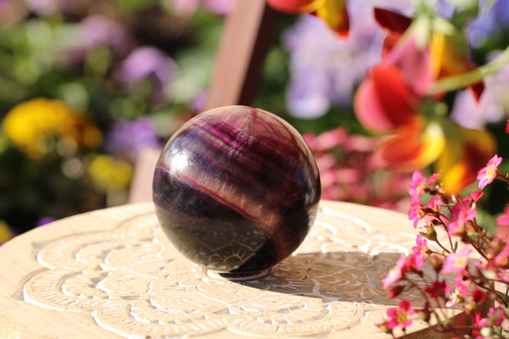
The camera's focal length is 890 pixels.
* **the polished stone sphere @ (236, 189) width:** 6.9 cm
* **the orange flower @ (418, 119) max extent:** 4.3 cm
